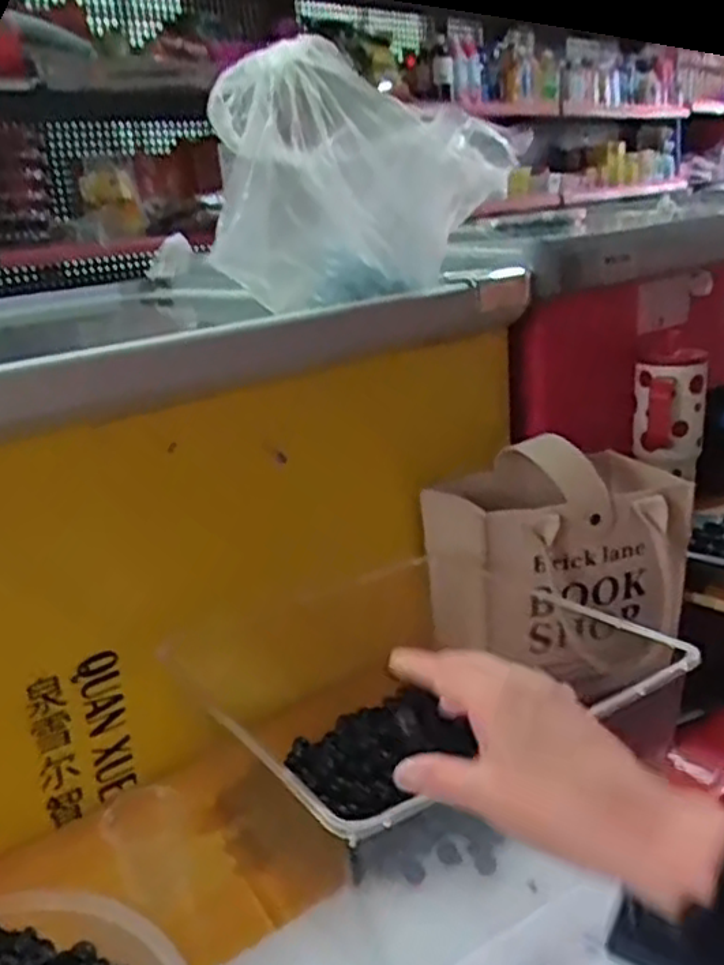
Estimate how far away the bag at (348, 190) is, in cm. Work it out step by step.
Opposite edges: (219, 141), (530, 141)
Real span ≈ 34.5 cm
Apparent span = 530 − 219 = 311 px
Focal length ≈ 830 px
Depth = focal length × real span ÷ apparent span = 830 × 34.5 ÷ 311 = 92.1 cm
